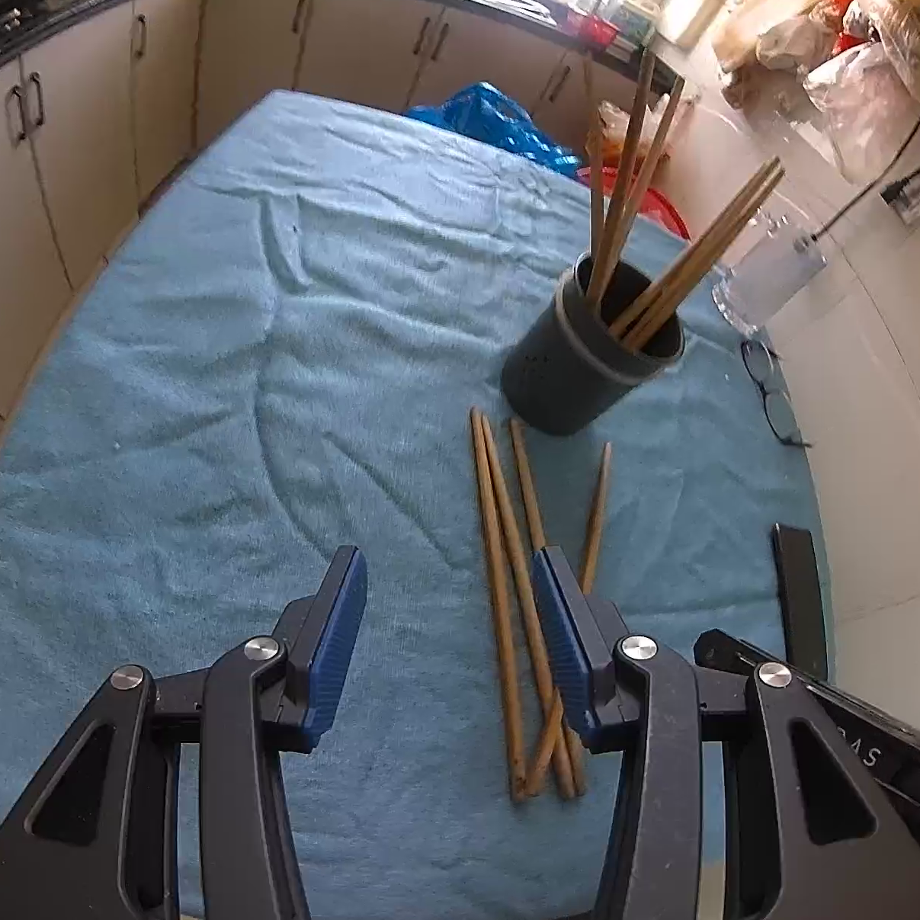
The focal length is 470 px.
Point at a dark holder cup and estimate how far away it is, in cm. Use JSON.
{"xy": [567, 371], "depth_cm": 26.0}
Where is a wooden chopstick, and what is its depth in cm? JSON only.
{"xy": [508, 674], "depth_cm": 22.3}
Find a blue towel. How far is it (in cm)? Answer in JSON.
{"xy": [258, 395], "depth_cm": 25.0}
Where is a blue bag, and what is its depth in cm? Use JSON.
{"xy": [478, 113], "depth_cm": 73.7}
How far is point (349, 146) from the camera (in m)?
0.394
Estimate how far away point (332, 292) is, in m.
0.302
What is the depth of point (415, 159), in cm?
41.7
